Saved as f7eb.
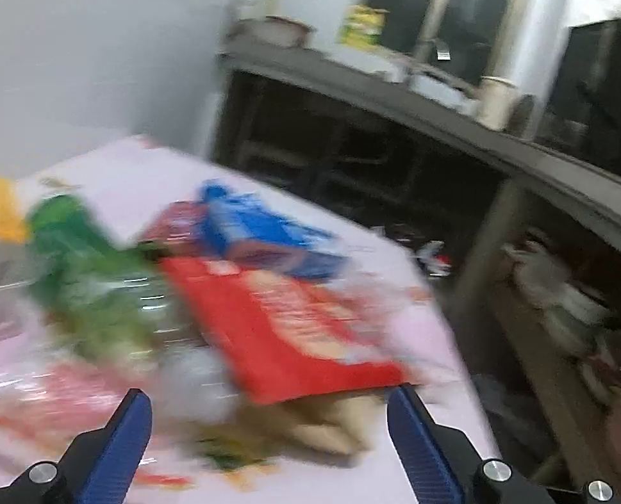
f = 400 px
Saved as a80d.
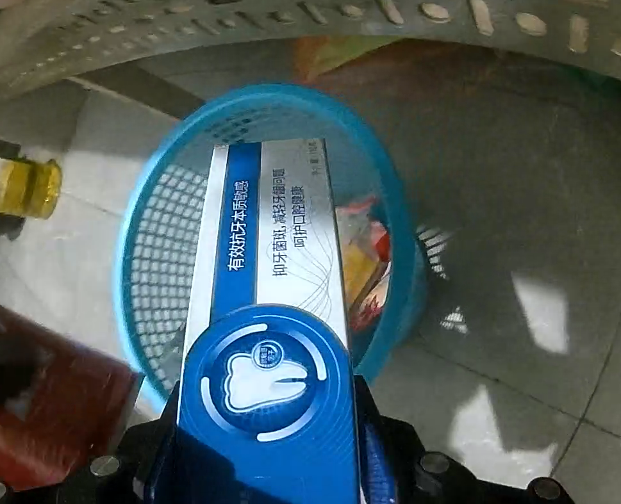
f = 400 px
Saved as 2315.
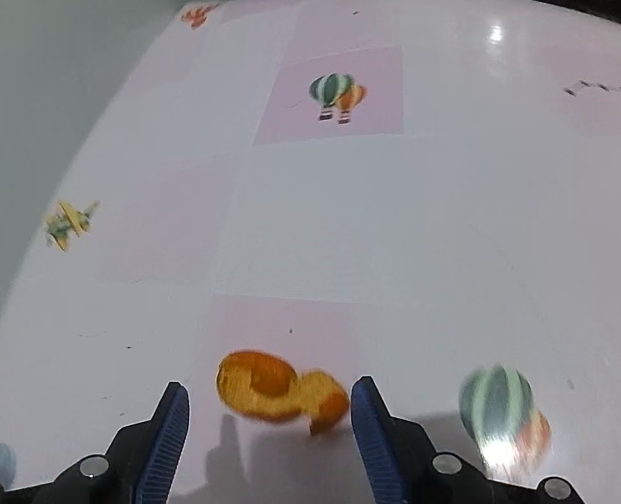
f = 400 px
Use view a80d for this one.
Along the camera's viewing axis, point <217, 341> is 10.0 cm out.
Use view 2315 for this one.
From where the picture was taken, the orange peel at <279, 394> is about 15.1 cm away.
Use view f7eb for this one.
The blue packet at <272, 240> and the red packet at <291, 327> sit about 10.0 cm from each other.
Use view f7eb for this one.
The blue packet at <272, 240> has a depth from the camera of 32.7 cm.
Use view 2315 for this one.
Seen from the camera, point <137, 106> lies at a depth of 33.2 cm.
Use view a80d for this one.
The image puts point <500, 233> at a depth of 36.1 cm.
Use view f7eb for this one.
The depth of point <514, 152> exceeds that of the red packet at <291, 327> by 77.5 cm.
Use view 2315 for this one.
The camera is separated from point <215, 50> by 33.7 cm.
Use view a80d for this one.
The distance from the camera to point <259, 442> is 8.4 cm.
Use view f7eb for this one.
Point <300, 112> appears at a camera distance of 162.9 cm.
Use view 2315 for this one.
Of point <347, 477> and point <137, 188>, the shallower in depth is point <347, 477>.
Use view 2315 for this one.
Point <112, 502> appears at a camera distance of 6.0 cm.
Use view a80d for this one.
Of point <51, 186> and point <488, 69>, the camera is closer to point <488, 69>.
